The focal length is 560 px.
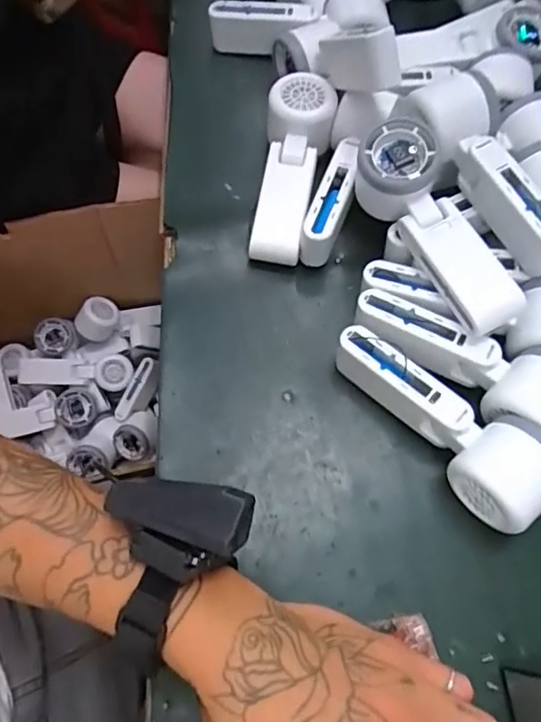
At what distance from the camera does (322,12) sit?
51.8 centimetres

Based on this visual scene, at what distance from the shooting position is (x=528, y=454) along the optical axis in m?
0.348

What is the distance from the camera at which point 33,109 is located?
58.1 centimetres

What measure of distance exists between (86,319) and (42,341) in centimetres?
7.9

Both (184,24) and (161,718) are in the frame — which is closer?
(161,718)

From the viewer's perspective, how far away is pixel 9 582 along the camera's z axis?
0.302 meters

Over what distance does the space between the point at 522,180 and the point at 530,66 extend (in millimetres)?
172

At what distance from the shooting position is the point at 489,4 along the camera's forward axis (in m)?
0.541

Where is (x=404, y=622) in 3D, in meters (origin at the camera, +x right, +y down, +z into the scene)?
(0.075, 0.146, 0.314)

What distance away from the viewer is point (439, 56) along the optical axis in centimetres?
49.2

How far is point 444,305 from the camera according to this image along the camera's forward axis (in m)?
0.393

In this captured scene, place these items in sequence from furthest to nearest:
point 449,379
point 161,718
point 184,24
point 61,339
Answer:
point 61,339 > point 184,24 > point 449,379 > point 161,718

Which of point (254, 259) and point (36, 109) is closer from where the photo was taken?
point (254, 259)

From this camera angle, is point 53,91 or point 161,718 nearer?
point 161,718

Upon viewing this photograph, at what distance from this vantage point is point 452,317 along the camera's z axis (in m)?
0.392

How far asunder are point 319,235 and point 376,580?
244 millimetres

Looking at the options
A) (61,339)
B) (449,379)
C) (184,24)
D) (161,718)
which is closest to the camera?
(161,718)

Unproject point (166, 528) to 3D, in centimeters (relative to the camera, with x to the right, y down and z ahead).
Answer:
(-5.1, 8.2, 27.6)

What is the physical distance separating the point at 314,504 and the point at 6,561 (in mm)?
189

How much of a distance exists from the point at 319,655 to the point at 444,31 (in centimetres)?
51.8

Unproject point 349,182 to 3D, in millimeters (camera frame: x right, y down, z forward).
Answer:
(61, -138, 435)

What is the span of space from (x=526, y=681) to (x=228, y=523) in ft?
0.698

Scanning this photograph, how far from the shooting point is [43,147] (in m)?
0.635
